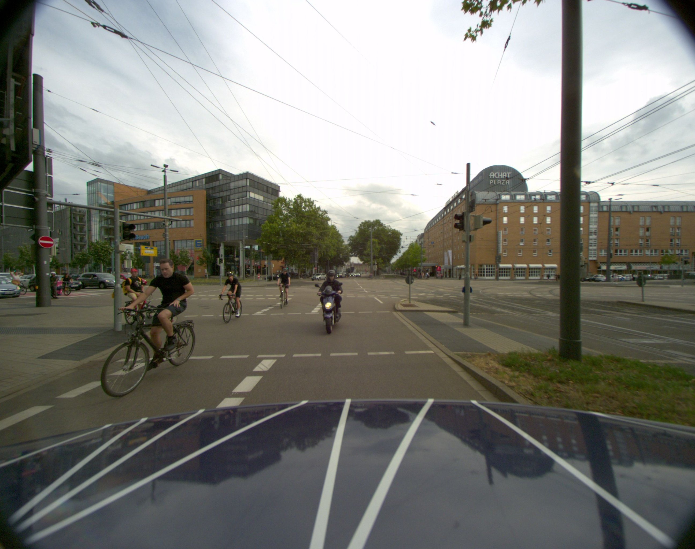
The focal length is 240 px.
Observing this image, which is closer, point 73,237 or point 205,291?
point 205,291

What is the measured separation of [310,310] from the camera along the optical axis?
11.2 meters

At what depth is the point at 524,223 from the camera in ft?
203

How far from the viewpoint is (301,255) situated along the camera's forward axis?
61.6 meters

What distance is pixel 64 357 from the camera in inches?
205

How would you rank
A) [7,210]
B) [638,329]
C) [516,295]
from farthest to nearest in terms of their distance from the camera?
[516,295] > [7,210] > [638,329]

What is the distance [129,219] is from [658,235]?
144 metres

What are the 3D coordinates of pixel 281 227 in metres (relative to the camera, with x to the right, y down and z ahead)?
(-17.07, -12.48, 61.81)

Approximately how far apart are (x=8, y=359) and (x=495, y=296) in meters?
20.9

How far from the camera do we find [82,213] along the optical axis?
7798 centimetres

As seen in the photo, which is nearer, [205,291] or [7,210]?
[7,210]

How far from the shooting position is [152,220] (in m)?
68.0

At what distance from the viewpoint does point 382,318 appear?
8.67m

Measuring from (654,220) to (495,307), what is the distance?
88.7 m

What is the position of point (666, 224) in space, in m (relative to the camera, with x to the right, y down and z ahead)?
(81.28, -13.45, 62.45)

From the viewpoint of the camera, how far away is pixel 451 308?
11313 millimetres

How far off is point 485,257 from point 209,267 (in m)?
74.1

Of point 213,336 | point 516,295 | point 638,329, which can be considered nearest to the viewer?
point 213,336

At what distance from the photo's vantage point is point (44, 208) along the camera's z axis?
12.3 m

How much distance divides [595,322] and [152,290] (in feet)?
41.4

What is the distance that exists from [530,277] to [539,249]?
24.7 ft

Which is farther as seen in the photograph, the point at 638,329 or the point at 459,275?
the point at 459,275

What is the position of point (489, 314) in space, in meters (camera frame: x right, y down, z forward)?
(5.68, 1.50, 9.89)
